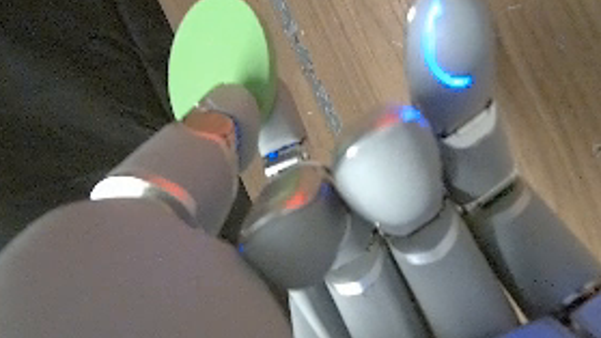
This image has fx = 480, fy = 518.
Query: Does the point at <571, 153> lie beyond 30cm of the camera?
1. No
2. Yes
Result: 1
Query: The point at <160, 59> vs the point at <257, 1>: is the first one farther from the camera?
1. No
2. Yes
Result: 2
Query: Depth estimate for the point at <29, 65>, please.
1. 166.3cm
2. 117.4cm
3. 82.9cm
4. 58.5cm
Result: 4
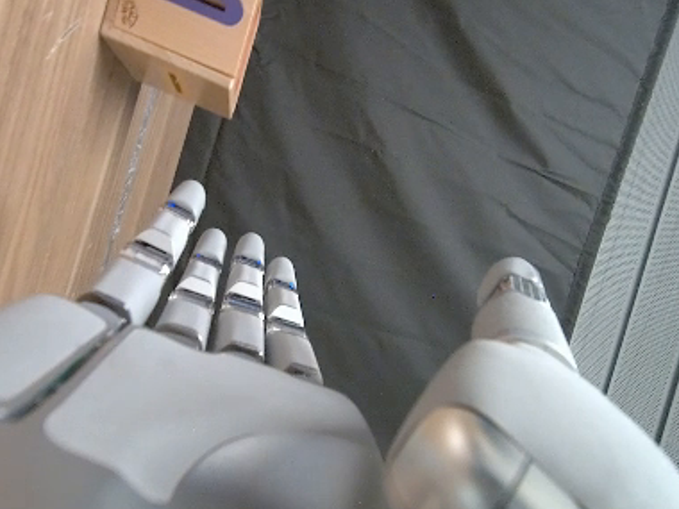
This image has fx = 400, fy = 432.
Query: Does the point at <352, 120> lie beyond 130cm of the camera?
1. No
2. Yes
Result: 1
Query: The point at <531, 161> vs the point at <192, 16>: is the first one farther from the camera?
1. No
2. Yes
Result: 2
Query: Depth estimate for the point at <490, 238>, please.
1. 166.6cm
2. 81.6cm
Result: 2
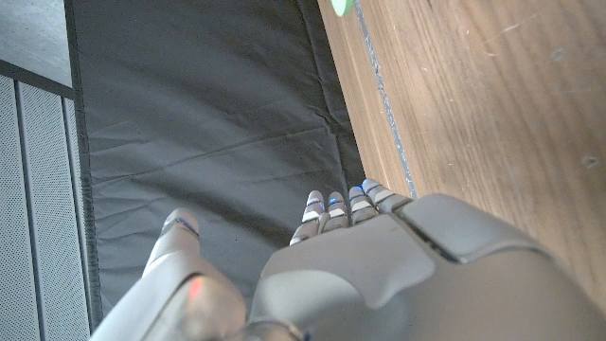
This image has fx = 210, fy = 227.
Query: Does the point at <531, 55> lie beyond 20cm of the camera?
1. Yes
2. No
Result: 2
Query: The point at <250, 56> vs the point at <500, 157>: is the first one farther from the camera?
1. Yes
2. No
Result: 1
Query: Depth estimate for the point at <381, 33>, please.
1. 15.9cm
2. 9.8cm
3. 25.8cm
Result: 3
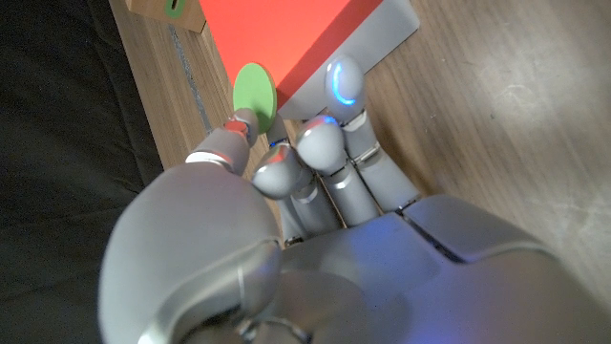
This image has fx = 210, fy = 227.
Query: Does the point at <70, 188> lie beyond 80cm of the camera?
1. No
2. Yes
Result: 1
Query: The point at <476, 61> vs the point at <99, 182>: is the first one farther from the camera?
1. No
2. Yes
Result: 1
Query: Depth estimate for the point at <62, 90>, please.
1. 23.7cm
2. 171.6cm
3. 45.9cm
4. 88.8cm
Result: 3
